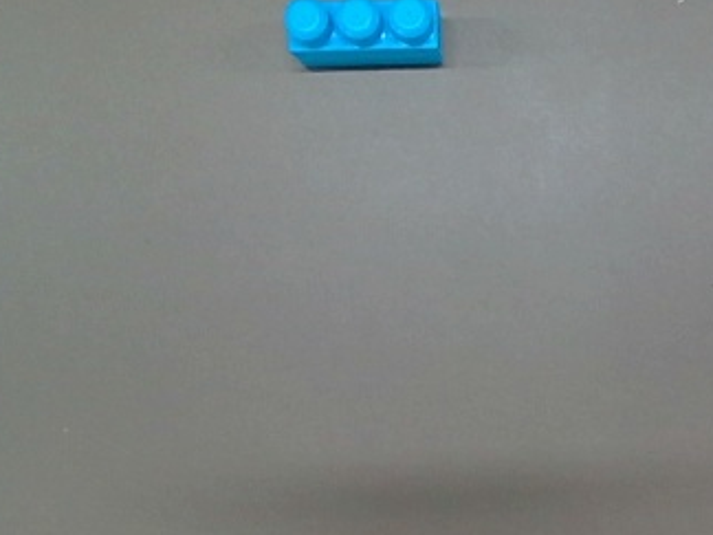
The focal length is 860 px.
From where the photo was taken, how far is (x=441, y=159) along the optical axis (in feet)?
1.929

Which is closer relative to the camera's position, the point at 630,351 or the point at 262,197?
the point at 630,351

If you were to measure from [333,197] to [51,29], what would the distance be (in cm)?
22.1

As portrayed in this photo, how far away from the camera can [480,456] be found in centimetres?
57.8

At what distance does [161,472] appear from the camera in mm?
618

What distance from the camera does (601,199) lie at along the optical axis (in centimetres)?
56.8

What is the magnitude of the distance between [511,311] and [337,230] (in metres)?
0.131

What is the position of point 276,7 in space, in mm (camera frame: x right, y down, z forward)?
(-51, -173, 609)

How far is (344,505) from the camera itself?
1.950 feet

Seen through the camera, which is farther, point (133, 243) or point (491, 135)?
point (133, 243)

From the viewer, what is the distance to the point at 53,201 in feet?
2.080

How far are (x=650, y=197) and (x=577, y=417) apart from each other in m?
0.158

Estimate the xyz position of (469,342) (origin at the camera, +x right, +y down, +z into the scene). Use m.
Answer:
(0.078, 0.051, 0.581)

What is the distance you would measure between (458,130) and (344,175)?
83 mm

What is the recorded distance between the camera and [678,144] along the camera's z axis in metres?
0.560

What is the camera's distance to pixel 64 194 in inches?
24.91

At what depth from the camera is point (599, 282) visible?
56.7 cm

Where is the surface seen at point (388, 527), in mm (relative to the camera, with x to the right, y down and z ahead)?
(22, 182, 589)

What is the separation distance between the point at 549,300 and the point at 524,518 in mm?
153

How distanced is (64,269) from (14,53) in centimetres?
14.9

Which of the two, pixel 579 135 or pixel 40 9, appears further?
pixel 40 9
